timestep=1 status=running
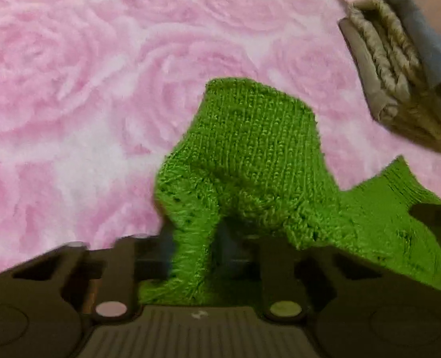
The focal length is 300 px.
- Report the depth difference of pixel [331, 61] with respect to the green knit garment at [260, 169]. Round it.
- 0.20m
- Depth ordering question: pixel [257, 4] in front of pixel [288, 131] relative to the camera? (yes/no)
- No
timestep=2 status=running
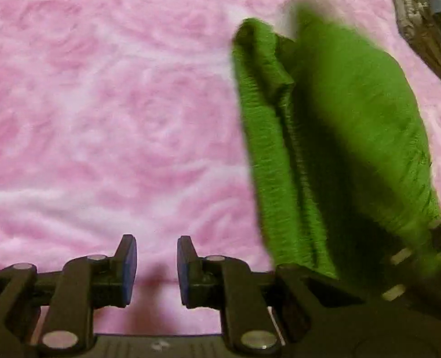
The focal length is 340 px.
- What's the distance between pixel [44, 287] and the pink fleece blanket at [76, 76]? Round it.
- 0.18m
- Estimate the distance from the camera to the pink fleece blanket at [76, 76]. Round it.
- 0.22m
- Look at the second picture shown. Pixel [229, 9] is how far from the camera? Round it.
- 0.32m
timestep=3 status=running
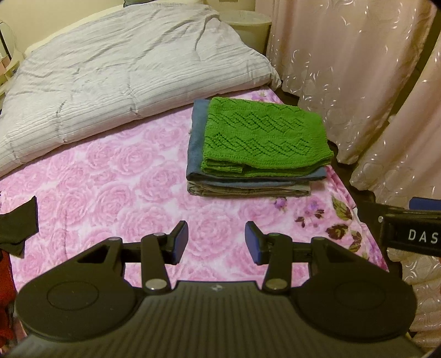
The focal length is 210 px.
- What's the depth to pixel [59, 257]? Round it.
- 0.41m
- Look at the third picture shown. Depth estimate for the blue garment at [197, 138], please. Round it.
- 0.46m
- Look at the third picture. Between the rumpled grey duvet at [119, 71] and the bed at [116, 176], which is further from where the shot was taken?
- The rumpled grey duvet
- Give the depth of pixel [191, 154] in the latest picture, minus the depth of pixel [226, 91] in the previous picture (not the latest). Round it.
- 0.15m
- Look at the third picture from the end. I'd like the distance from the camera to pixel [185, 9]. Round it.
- 0.25m
